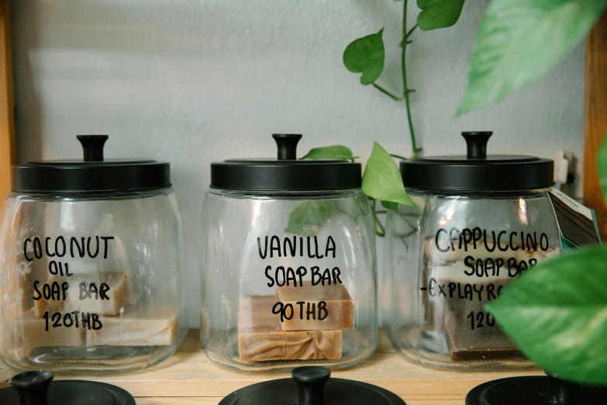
To fit around the glass jar at [287, 263], the fingers should spread 18.1 cm.
Between the glass jar at [287, 263] and the black jar lid at [312, 391], the one that lies farther from the camera is the glass jar.
From one end to the other, the black lid on shelf at [90, 172] is roughly 16.1 cm.
The estimate for the length of the brown soap bar at [278, 340] is 11.2 cm.
The overall length of the black jar lid at [312, 391] works out to 16.4 cm.
Going straight from the glass jar at [287, 263] to the black lid on shelf at [90, 172] covers 23.2 cm.
